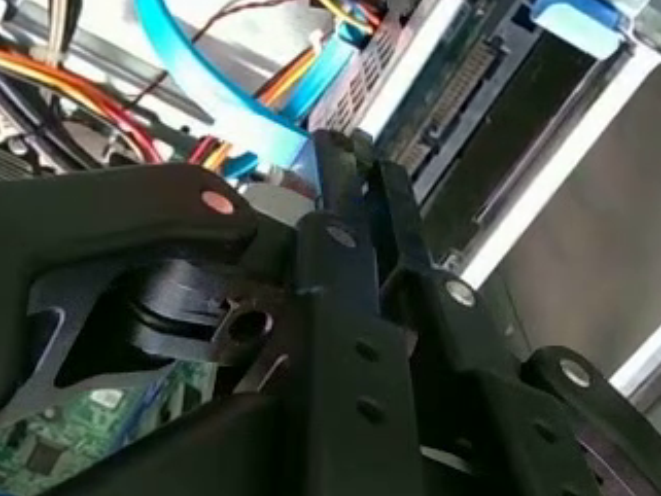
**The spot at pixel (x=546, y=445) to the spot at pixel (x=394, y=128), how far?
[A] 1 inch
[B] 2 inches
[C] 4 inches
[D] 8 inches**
C

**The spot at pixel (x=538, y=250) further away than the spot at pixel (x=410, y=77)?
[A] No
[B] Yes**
B

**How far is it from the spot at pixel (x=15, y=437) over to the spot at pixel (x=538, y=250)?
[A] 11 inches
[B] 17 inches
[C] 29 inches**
A

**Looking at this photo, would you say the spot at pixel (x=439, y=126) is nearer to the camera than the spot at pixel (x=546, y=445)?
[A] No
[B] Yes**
A

